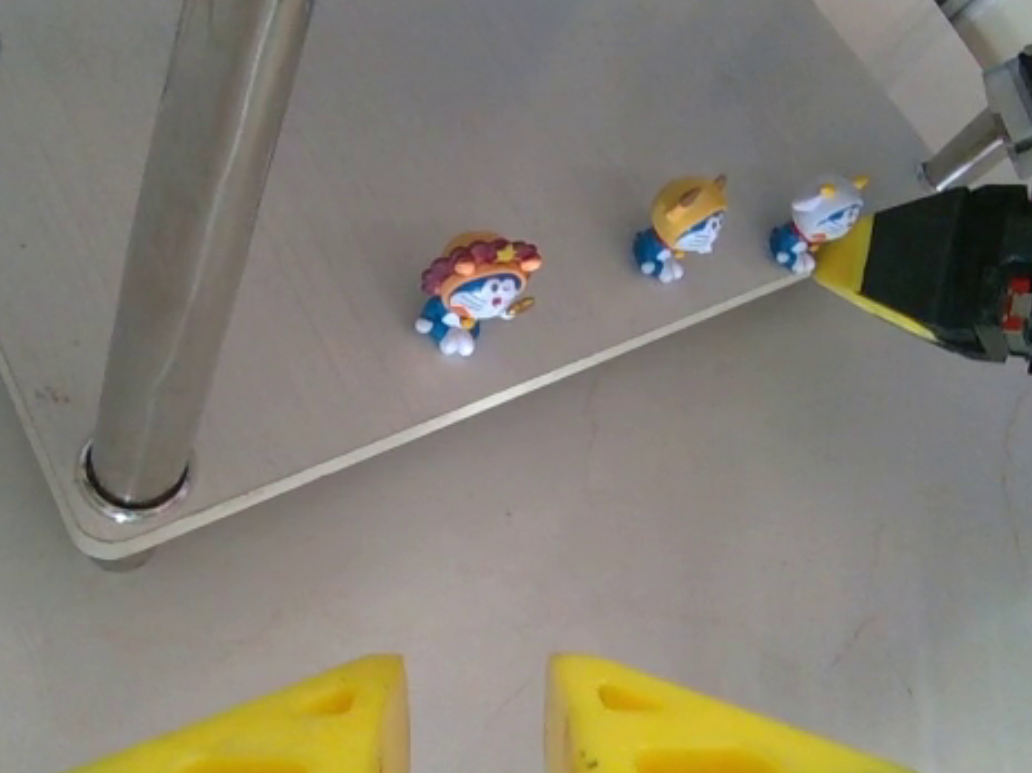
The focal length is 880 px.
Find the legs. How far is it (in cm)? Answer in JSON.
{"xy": [207, 176], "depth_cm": 12.9}
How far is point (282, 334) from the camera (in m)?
0.279
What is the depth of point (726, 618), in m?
0.376
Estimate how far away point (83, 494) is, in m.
0.230
